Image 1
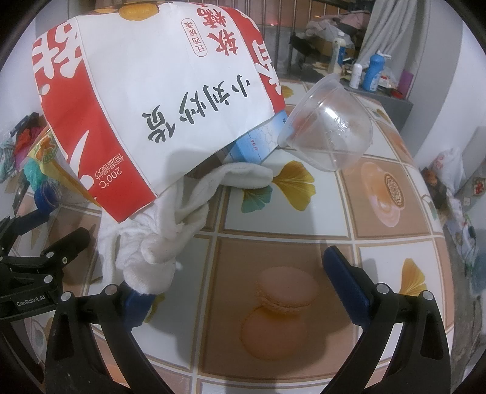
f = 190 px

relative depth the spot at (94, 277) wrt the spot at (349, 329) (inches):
1.0
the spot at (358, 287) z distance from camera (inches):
2.7
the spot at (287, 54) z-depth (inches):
56.7
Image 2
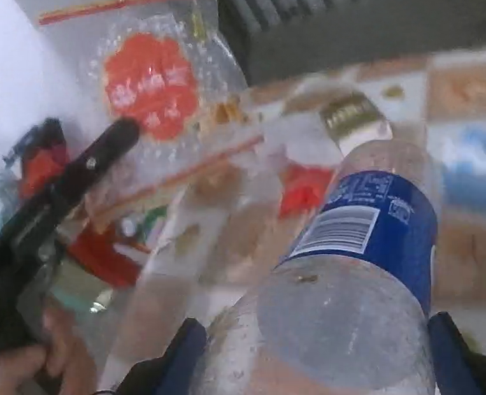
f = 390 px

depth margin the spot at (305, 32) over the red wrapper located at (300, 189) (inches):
64.4
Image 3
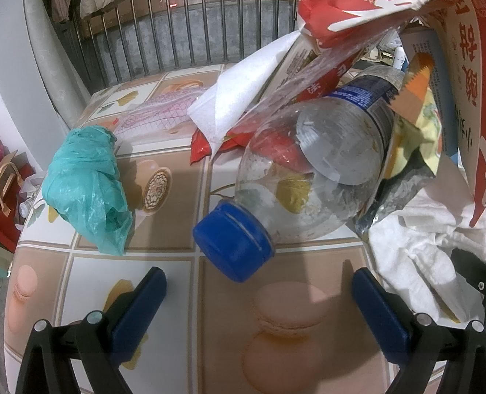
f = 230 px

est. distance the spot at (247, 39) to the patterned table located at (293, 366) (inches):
83.6
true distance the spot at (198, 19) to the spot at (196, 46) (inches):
10.4
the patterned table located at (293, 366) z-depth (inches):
3.1
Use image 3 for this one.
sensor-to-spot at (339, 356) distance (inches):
3.1
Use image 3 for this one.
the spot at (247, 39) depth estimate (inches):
64.1
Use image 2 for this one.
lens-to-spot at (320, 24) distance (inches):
76.3
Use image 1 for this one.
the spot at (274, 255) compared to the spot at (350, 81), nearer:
spot at (274, 255)
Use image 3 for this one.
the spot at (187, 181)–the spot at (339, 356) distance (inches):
5.6
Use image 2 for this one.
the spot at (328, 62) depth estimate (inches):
62.8
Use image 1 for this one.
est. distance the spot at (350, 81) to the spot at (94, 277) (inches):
31.3
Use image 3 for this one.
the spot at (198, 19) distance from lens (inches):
56.3
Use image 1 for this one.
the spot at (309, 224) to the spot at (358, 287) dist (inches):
2.9
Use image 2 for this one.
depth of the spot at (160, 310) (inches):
12.0
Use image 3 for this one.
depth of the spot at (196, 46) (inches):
64.1
